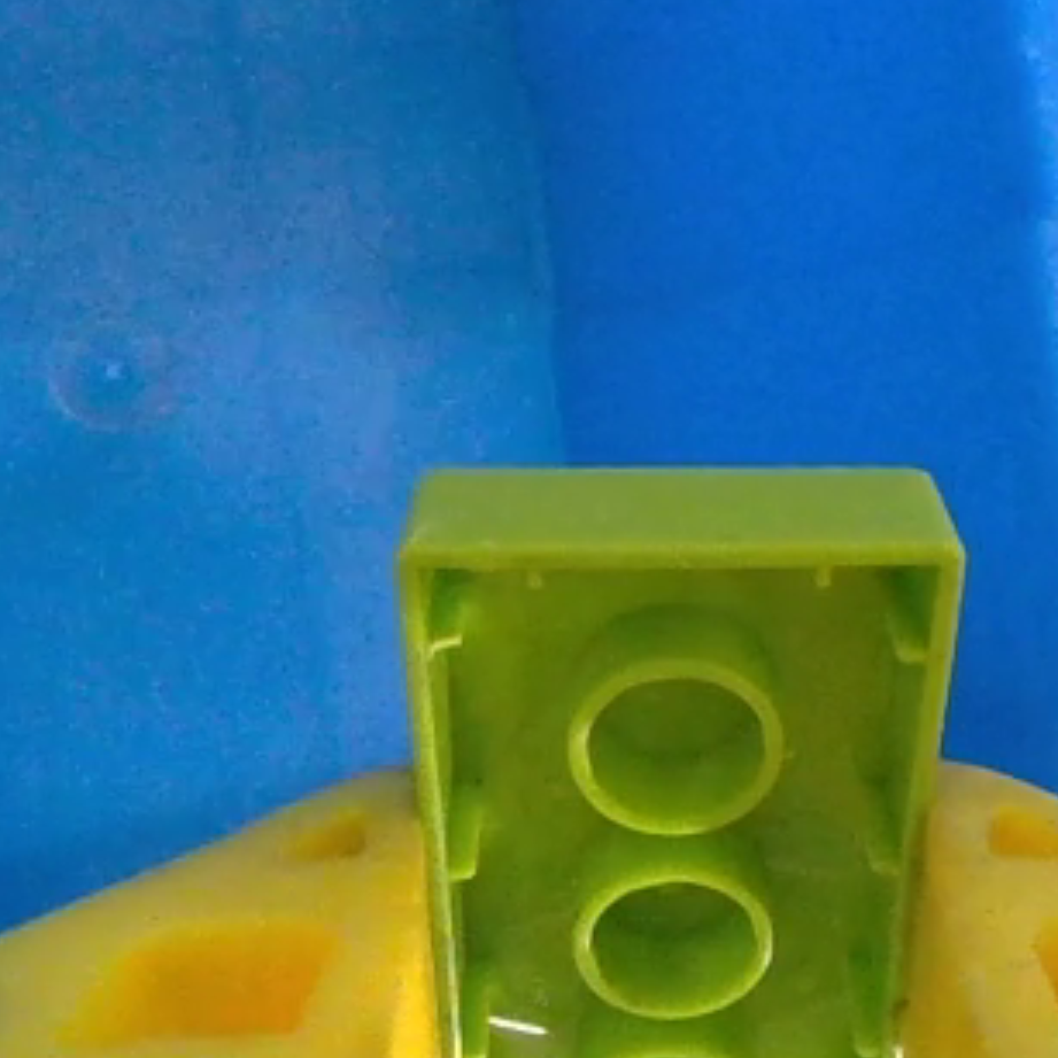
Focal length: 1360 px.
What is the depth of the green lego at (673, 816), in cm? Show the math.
Physical size ≈ 2.9 cm
Edges: (425, 816), (921, 816)
Size in pixels = 921 - 425 = 496 px
Distance from the camera = focal length × physical size / size in pixels = 1360 × 2.9 / 496 = 8.0 cm
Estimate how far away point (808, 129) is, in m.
0.141
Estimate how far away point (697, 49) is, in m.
0.159
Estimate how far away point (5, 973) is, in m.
0.065
